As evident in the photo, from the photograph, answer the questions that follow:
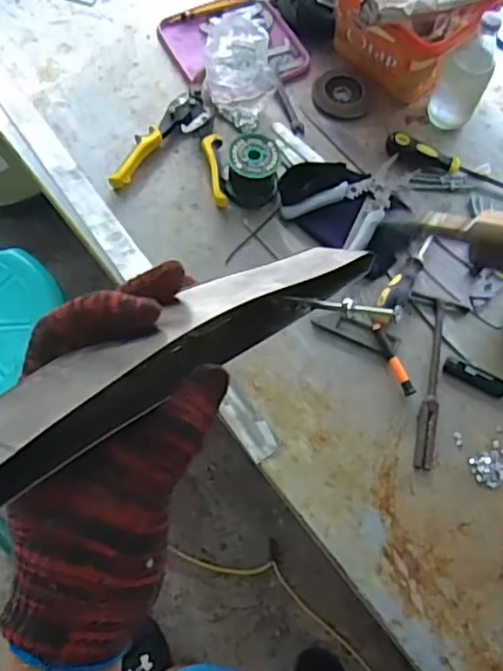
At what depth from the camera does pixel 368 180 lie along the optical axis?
0.877 metres

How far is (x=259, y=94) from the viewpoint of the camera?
925mm

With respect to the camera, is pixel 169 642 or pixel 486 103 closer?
pixel 486 103

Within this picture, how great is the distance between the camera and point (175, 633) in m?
1.383

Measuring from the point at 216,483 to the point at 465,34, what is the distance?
3.413ft

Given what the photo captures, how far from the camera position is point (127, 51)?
3.189ft

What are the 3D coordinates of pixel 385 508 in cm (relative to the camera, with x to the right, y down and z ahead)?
(15.3, 19.6, 72.9)

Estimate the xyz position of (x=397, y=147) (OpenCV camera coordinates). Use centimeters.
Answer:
(20.6, -26.4, 89.7)

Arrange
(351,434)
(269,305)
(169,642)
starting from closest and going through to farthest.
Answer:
(269,305), (351,434), (169,642)

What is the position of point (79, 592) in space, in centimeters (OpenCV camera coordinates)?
(-6.7, 10.0, 25.4)

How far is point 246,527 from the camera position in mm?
1434

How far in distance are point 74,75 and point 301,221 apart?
41.0cm

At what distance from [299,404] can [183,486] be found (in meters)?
0.793

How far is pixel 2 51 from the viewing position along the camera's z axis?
0.960 meters

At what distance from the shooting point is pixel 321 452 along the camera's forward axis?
2.469ft

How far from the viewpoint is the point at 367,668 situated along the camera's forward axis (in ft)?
4.382

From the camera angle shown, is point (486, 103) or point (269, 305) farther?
point (486, 103)

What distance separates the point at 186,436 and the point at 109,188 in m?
0.680

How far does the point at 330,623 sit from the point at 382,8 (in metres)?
1.170

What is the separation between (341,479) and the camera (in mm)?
738

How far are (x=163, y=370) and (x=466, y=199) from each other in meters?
0.720

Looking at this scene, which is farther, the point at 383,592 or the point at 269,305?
the point at 383,592

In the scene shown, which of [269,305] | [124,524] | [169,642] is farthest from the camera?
[169,642]
